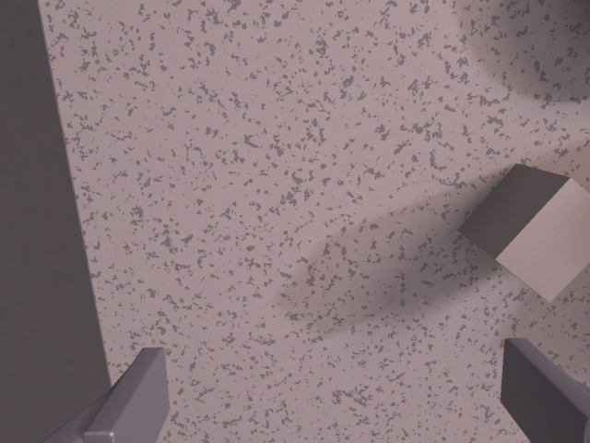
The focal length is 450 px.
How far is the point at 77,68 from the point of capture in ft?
0.808

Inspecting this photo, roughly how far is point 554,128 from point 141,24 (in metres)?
0.236

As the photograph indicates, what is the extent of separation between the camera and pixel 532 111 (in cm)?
25.4

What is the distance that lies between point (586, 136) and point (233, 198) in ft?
0.675

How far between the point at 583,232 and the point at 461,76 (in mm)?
102

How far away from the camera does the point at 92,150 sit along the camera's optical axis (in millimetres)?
257

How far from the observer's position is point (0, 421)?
4.088 ft

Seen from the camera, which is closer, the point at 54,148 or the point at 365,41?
the point at 365,41

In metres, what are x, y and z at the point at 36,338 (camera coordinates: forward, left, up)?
(1.183, 0.679, -0.306)

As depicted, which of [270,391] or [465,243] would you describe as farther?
[270,391]

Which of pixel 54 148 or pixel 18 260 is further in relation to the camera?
pixel 18 260

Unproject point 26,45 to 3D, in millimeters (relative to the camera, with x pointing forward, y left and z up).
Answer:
(1002, 598, 391)

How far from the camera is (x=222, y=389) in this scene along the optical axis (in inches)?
11.70

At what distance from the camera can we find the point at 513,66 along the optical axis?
247mm

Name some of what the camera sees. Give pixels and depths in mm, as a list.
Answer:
- block (535, 228): 216 mm

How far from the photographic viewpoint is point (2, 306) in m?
1.160

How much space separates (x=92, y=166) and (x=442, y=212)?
20.6cm

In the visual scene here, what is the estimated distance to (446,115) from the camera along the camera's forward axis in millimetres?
254
